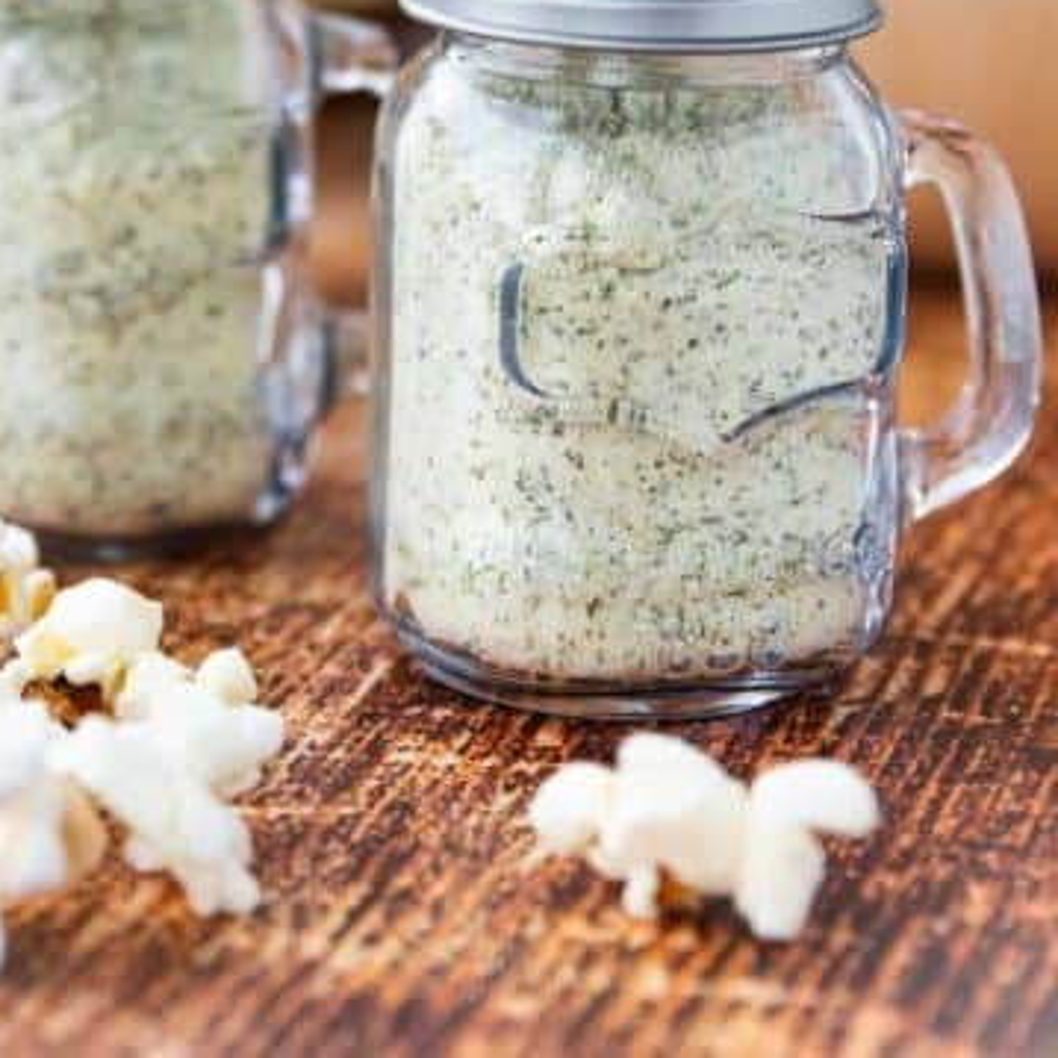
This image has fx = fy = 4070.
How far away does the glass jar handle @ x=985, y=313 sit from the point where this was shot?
The depth is 438 millimeters.

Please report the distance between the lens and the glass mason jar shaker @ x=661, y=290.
402 millimeters or so.

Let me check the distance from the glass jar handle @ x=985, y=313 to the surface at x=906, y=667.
Roughly 39 millimeters.

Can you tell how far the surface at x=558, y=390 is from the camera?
It's 406 millimeters away.

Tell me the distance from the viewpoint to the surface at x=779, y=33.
It's about 403 millimeters away.

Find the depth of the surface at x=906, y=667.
Roughly 438 millimeters from the viewpoint.

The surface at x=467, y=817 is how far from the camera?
399 millimeters, roughly.

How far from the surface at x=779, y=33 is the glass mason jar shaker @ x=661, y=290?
It's about 28 millimeters.

